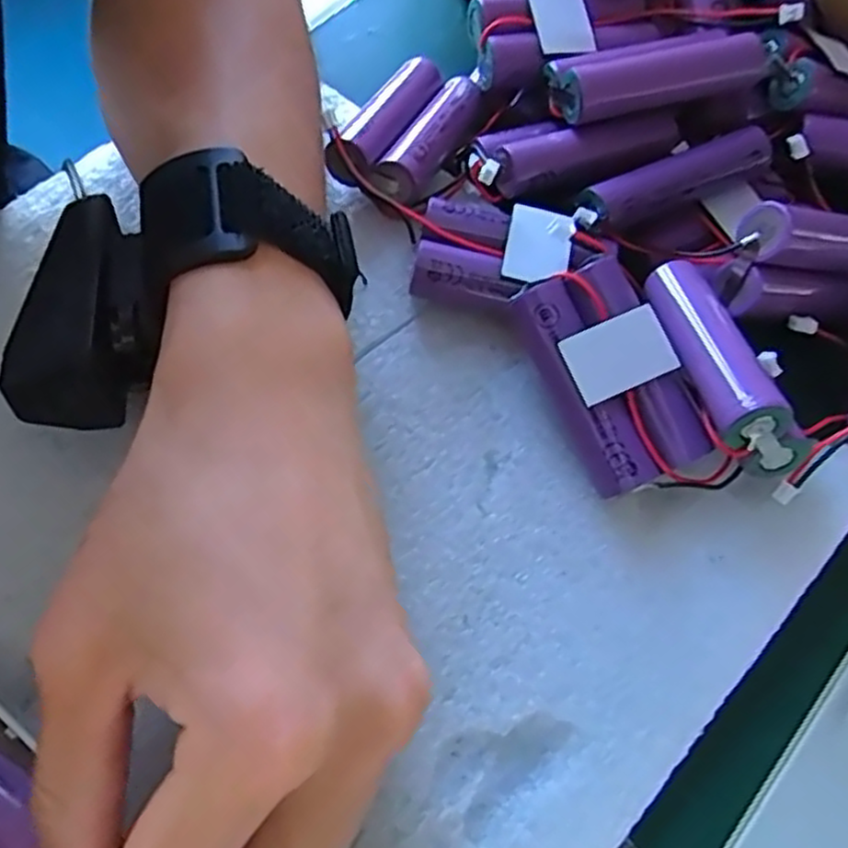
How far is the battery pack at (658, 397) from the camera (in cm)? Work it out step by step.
Edges: (557, 278), (654, 480)
True size ≈ 6.6 cm
Size in the image = √((654 − 557)² + (480 − 278)²) = 224 px
Focal length ≈ 720 px
Distance = focal length × true size / size in the image = 720 × 6.6 / 224 = 21.2 cm
